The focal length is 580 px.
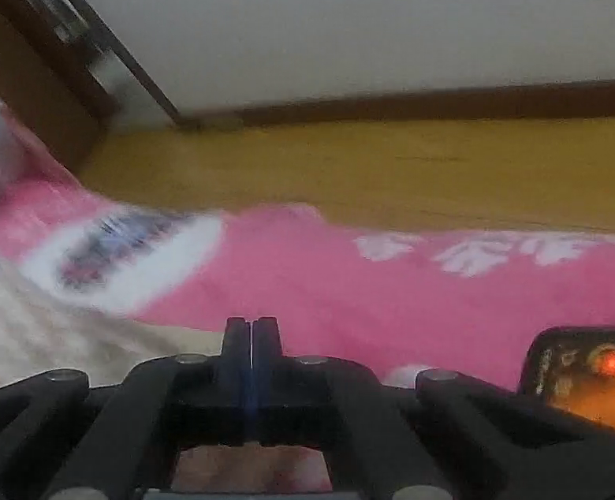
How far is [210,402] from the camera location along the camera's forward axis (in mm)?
92

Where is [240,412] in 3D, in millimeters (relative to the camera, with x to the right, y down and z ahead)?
(-10, 26, 92)

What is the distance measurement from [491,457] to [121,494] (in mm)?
45

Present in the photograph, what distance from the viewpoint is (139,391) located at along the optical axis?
8.3cm

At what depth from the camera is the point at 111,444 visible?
0.069 m

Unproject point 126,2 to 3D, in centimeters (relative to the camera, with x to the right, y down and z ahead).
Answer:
(-50.2, -69.2, 149.5)

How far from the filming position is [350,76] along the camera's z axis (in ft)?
4.168

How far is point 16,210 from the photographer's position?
63.1 cm

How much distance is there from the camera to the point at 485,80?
1.071 m

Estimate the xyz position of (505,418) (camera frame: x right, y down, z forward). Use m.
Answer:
(0.029, 0.025, 0.081)

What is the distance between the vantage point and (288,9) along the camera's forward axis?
1190mm

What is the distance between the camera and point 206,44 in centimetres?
146.0

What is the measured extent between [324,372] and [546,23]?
3.174ft

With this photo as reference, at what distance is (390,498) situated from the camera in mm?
63
